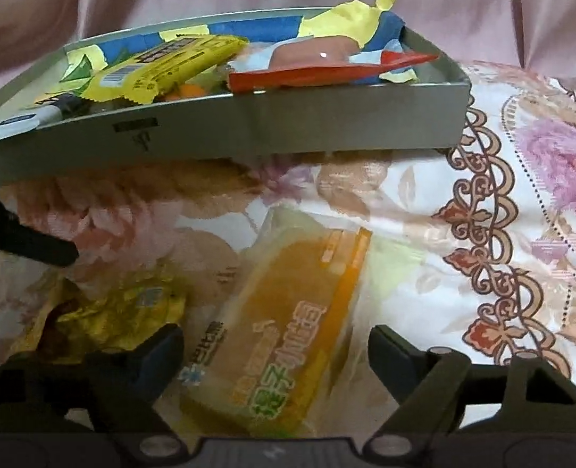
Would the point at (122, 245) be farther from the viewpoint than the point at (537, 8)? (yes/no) No.
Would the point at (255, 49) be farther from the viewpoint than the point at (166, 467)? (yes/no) Yes.
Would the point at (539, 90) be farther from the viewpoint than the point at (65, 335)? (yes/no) Yes.
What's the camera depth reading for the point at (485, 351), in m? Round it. In camera coordinates, the point at (485, 351) has a depth of 0.17 meters.
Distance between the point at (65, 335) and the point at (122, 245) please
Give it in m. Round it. The point at (65, 335) and the point at (122, 245) sit about 0.07 meters from each other.
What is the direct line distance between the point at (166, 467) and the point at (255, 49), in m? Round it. The direct distance between the point at (166, 467) and the point at (255, 49) works out to 0.25 meters.
